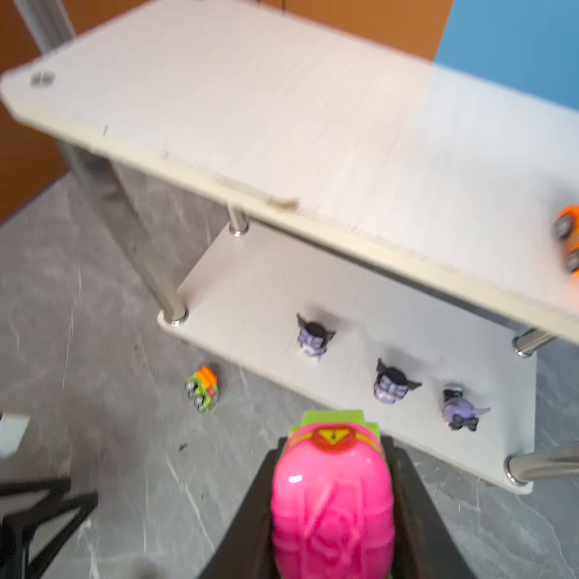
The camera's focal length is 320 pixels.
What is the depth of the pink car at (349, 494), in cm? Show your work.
Physical size ≈ 2.6 cm
Opposite edges: (272, 494), (393, 494)
Apparent size = 393 - 272 = 121 px
Distance from the camera = focal length * physical size / apparent size = 320 * 2.6 / 121 = 6.9 cm
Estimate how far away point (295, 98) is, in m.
0.22
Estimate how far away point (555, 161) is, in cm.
22.0
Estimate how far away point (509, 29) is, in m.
0.35
